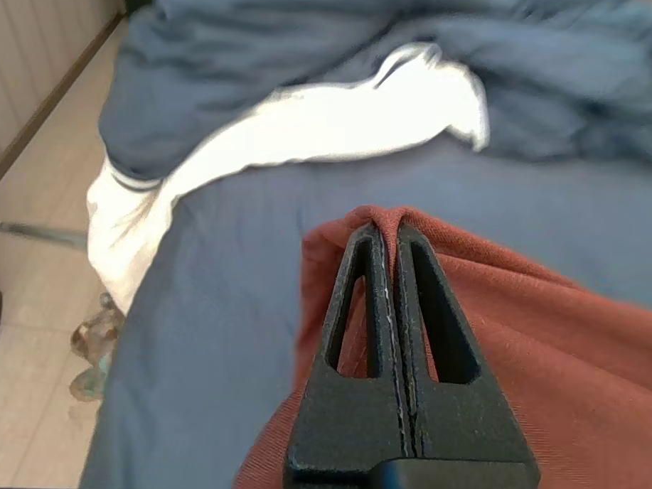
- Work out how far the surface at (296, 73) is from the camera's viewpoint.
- 63.7 centimetres
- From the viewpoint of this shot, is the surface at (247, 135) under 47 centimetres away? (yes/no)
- no
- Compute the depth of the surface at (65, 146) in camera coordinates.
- 168.3 centimetres
